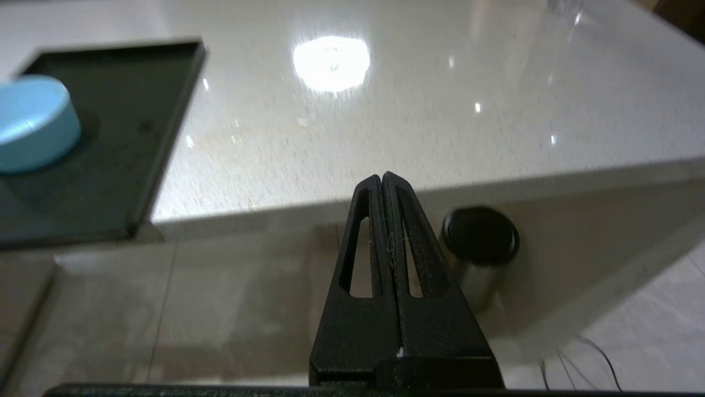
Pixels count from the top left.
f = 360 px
Measured from the camera, the closer of the tray at (126,72) and the black-lidded steel bin at (480,242) is the tray.
Looking through the camera, the point at (492,40) is about 54.2 cm away.
From the viewpoint of this photo, the point at (79,313) is 118.2 cm away.
Seen from the camera, the point at (17,168) lies at a depth of 37.0 cm.
